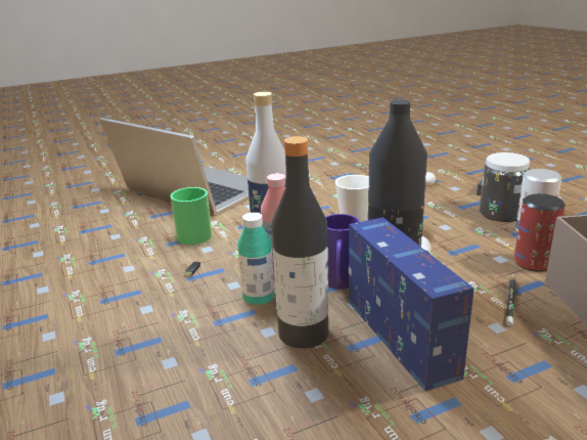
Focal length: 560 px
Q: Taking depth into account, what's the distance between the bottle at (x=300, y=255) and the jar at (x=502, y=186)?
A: Just about 56.7 cm.
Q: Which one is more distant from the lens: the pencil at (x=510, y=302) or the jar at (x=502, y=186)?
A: The farther one is the jar.
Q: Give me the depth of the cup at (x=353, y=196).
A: Approximately 112.0 cm.
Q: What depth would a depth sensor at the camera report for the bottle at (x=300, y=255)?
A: The bottle at (x=300, y=255) sits about 74.5 cm away.
